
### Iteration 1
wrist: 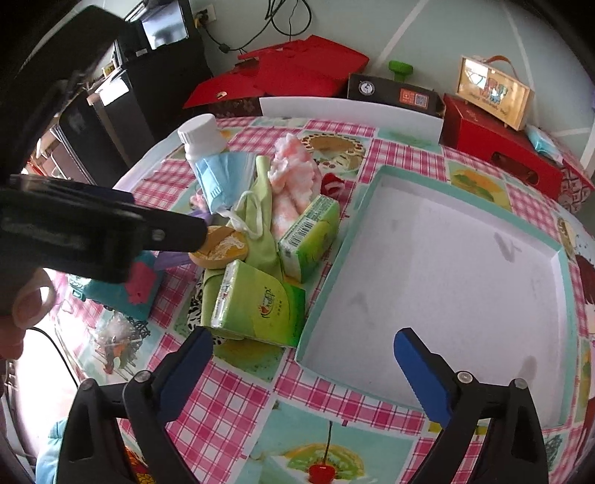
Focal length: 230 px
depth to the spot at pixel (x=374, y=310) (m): 0.18
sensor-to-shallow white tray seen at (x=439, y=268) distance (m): 0.19
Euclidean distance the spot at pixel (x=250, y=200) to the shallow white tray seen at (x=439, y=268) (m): 0.19

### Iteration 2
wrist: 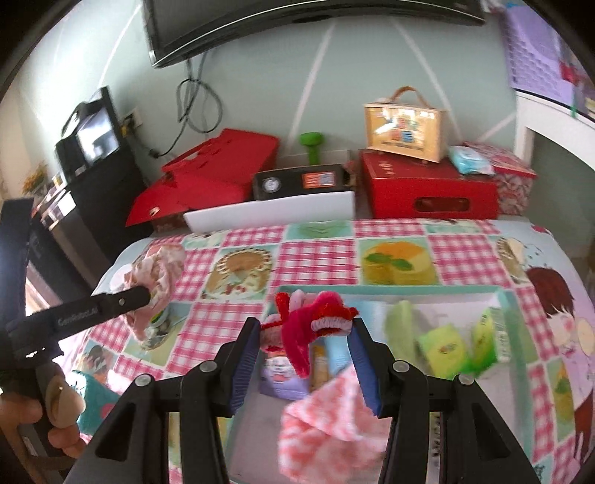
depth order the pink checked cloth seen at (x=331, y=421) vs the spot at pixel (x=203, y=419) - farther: pink checked cloth seen at (x=331, y=421)
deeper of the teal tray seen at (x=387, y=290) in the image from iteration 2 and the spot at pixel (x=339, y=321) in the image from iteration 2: teal tray seen at (x=387, y=290) in the image from iteration 2
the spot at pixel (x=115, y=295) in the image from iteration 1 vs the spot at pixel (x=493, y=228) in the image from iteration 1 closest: spot at pixel (x=115, y=295) in the image from iteration 1
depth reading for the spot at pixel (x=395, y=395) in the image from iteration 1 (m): 0.14
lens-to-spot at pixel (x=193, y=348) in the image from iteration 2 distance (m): 0.27
